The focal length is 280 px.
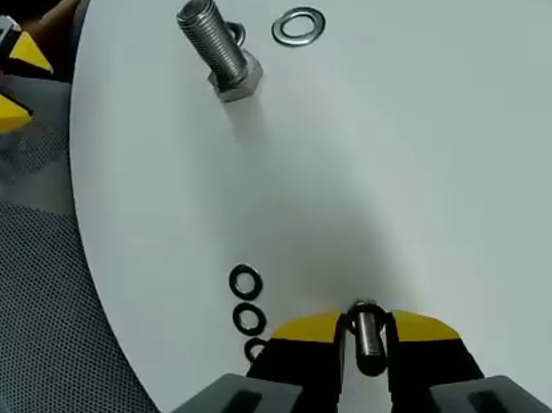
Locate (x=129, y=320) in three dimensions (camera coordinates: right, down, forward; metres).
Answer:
(-0.110, 0.080, 0.170)

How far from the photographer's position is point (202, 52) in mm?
128

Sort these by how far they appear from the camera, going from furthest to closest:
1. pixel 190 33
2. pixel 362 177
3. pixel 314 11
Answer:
pixel 314 11 > pixel 362 177 > pixel 190 33

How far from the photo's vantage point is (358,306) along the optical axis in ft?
0.418

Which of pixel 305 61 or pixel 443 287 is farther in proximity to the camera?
pixel 305 61

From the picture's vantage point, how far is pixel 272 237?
14.7 centimetres

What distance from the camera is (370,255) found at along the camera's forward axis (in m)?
0.133

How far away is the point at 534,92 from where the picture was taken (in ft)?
0.369

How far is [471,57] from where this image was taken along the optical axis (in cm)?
12.7

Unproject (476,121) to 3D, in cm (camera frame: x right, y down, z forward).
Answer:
(11.1, -4.9, 12.4)

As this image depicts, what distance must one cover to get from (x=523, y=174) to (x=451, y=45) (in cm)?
9.6

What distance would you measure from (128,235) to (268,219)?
0.105 meters

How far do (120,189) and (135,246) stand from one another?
0.043 metres

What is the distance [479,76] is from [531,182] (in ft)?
0.245

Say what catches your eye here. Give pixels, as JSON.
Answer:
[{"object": "small upright steel bolt", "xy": [367, 337]}]

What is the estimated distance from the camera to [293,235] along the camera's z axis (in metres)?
0.144

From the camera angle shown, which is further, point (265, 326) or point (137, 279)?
point (137, 279)

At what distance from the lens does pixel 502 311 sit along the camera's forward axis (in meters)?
0.109
